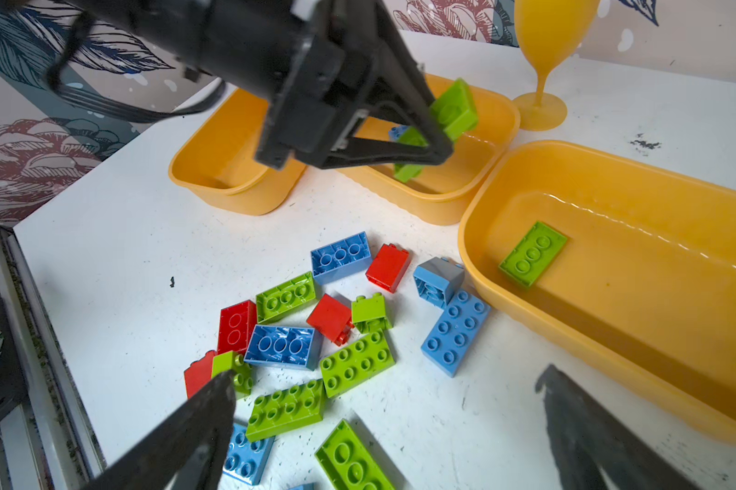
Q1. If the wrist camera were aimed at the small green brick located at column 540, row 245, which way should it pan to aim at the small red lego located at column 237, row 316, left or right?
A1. left

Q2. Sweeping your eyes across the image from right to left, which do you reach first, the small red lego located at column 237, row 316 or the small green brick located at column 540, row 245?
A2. the small green brick

